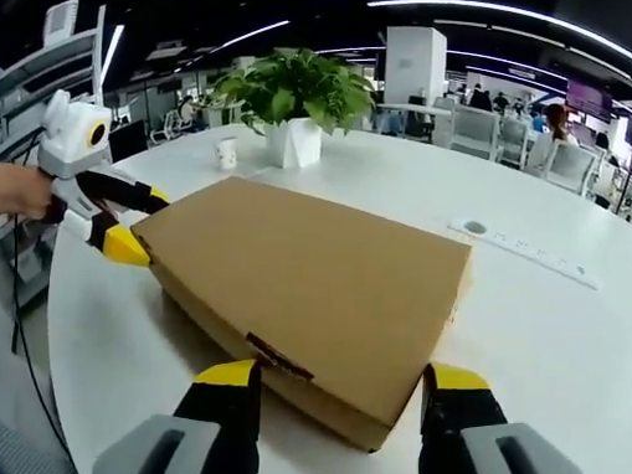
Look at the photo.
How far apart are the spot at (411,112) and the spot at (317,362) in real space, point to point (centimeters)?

About 482.6 cm apart.

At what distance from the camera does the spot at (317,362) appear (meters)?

That's 0.100 m.

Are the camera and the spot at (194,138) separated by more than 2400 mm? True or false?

false

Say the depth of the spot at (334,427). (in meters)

It's roughly 0.108 m from the lens.

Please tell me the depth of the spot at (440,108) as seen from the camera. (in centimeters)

It's roughly 395.6 cm from the lens.

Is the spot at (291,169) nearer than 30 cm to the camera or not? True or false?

false

